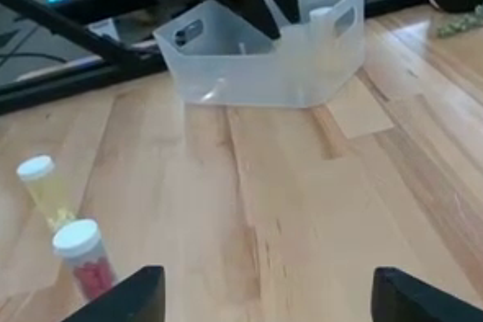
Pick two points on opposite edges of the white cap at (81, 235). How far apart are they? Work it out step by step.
True size ~ 2.5 cm
Edge pixels: (55, 249), (97, 228)
Size in pixels = sqrt((97 - 55)**2 + (249 - 228)**2) = 47 px
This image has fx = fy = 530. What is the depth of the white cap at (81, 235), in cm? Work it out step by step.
Depth = focal length * true size / size in pixels = 530 * 2.5 / 47 = 28.2 cm
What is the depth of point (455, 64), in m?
0.508
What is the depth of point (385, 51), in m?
0.580
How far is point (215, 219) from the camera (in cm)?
38.4
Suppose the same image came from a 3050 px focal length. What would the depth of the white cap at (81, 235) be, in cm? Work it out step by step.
Depth = focal length * true size / size in pixels = 3050 * 2.5 / 47 = 162.2 cm
